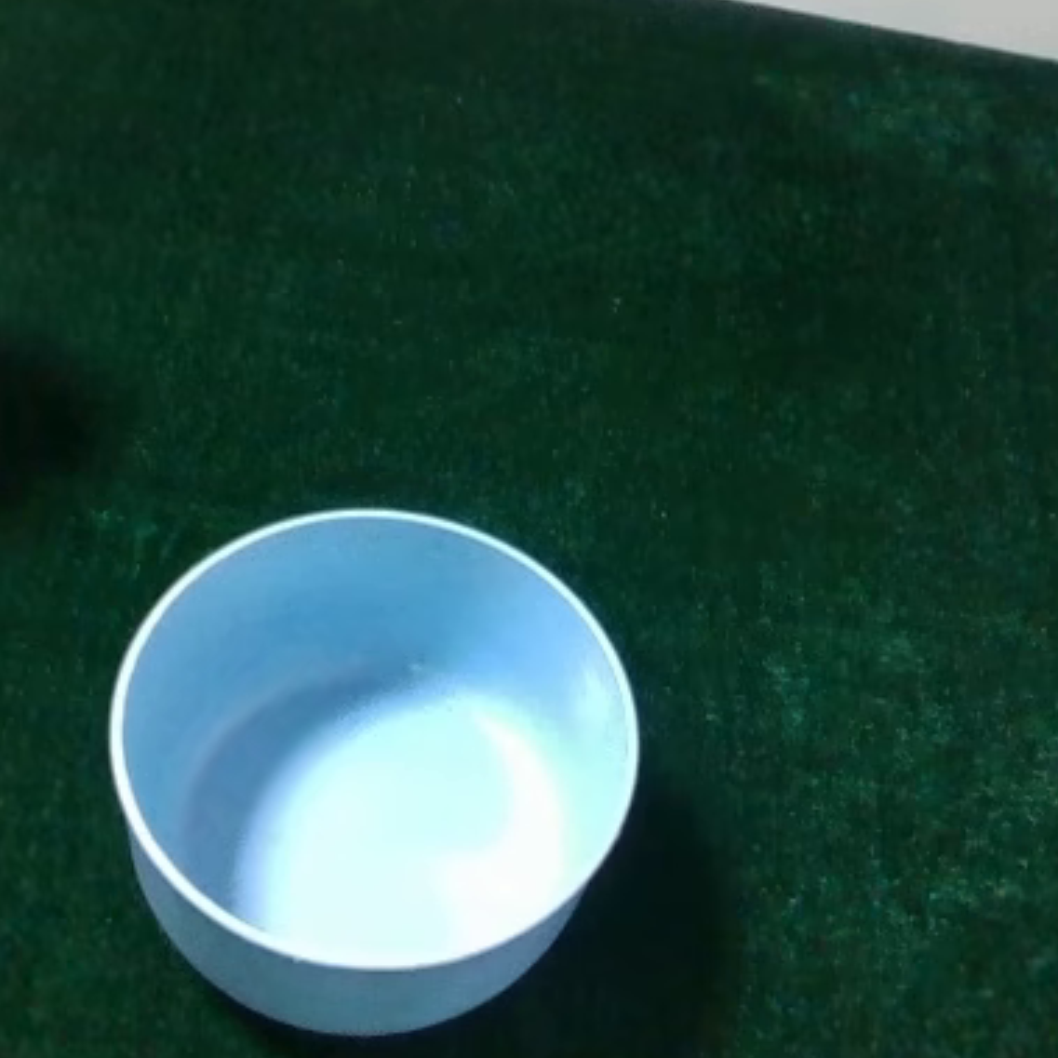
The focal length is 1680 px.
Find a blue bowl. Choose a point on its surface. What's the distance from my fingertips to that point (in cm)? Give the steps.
Where the fingertips would meet: pixel (573, 870), depth: about 12.0 cm
Blue bowl: pixel (378, 763), depth: about 42.0 cm
Ahead = object depth - fingertip depth = 42.0 - 12.0 = 30.0 cm
Right of the fingertips: about -3.7 cm
Down from the fingertips: about 5.0 cm
Total distance = sqrt(ahead^2 + right^2 + down^2) = sqrt(30.0^2 + (-3.7)^2 + 5.0^2) = 30.6 cm
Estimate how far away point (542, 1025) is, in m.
0.385
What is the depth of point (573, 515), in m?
0.483
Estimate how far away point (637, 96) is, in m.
0.617
